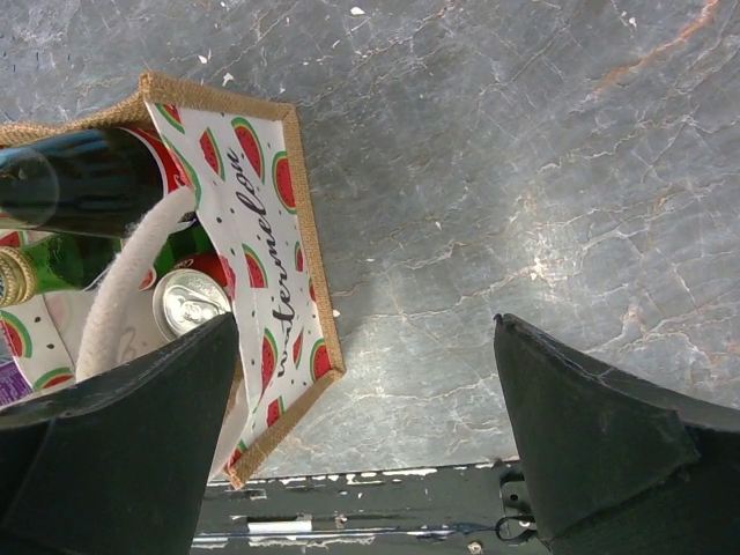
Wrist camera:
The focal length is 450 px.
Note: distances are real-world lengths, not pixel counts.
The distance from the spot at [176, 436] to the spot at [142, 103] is 16.9 centimeters.
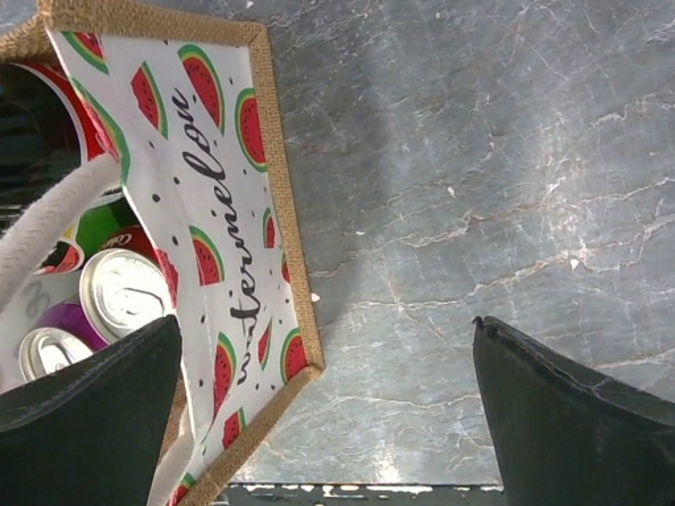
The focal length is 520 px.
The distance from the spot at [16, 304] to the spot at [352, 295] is 19.6 centimeters.
